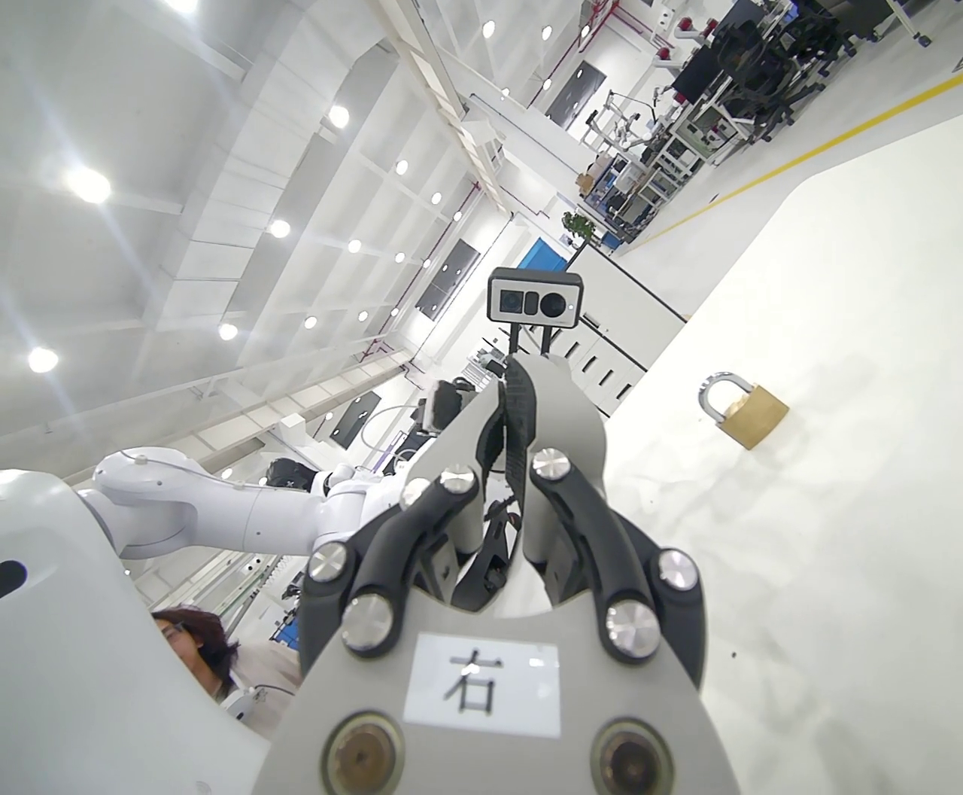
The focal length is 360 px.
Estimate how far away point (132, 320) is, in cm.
299.1
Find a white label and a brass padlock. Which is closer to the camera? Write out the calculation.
White label: pixel (466, 683), depth ≈ 5.0 cm
Brass padlock: pixel (757, 412), depth ≈ 27.4 cm
Depths: 5.0 < 27.4
Answer: white label
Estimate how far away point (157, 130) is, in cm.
231.0
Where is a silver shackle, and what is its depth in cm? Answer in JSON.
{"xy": [743, 385], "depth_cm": 28.7}
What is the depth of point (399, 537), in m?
0.073
